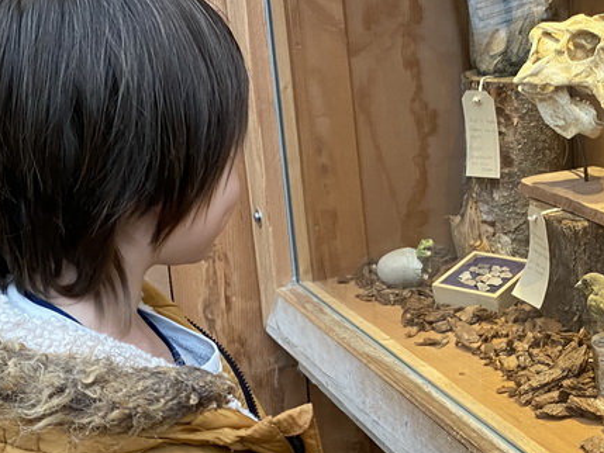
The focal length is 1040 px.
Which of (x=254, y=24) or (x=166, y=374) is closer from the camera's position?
(x=166, y=374)

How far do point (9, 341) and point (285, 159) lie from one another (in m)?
0.97

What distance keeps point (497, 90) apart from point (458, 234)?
0.25 meters

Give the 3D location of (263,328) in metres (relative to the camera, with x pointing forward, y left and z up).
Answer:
(1.94, 0.07, -0.19)

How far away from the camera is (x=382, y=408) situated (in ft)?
4.76

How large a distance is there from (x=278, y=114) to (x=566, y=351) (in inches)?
26.1

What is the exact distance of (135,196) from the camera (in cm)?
88

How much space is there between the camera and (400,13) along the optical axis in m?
1.74

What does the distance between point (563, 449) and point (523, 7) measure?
795 millimetres

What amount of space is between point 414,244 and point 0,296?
0.98 m

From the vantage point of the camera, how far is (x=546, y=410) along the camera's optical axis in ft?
4.08

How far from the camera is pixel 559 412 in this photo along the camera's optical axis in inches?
48.5

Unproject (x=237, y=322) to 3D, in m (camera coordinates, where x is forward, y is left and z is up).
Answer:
(1.93, 0.12, -0.18)

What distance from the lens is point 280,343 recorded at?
73.3 inches

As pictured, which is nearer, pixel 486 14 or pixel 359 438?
pixel 486 14

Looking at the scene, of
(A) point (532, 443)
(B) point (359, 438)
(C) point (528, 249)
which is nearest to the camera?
(A) point (532, 443)

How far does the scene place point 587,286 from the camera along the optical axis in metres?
1.42

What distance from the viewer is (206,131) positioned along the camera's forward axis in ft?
2.89

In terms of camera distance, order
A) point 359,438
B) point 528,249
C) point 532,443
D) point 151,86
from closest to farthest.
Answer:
point 151,86
point 532,443
point 528,249
point 359,438

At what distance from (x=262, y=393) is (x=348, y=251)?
0.34 metres

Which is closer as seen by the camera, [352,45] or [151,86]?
[151,86]

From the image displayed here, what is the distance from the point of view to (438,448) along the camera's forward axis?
1.27 metres

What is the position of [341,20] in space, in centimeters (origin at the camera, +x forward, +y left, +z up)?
(176, -7, 34)
